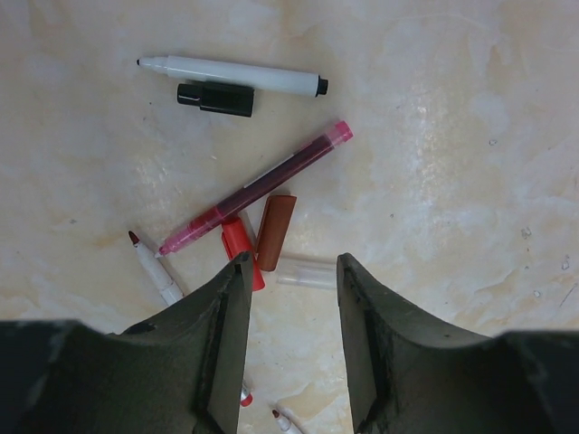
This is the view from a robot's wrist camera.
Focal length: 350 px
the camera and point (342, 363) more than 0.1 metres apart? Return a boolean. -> true
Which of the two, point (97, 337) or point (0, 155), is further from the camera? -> point (0, 155)
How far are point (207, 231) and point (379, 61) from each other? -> 0.117 metres
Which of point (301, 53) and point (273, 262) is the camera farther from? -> point (273, 262)
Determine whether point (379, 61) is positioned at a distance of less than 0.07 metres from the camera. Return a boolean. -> false
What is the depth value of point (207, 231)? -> 0.182 metres
